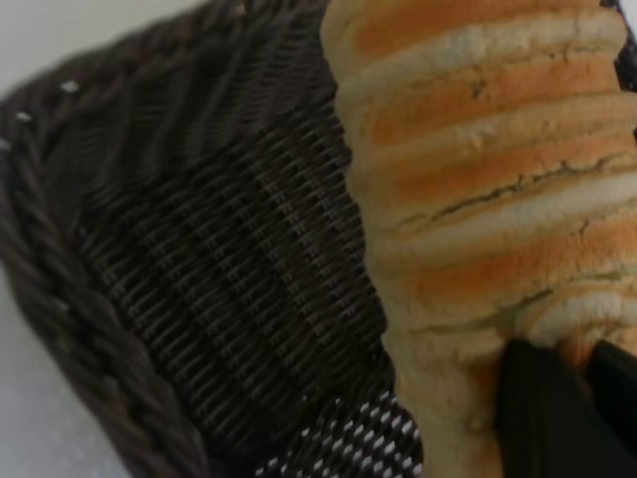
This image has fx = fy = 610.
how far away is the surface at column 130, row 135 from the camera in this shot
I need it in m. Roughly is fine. 0.28 m
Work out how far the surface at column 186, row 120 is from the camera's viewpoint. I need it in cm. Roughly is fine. 29 cm
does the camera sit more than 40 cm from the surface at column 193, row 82 no
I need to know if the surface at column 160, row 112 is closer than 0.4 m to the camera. yes
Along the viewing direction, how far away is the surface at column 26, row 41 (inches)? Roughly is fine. 10 in
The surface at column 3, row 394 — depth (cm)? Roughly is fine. 24 cm
